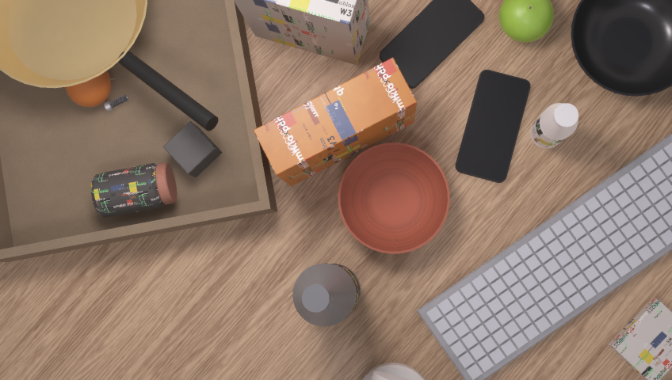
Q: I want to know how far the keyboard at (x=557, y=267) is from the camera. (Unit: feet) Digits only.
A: 4.1
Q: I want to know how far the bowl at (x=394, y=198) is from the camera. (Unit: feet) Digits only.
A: 4.2
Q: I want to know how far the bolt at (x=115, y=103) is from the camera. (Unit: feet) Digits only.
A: 4.3
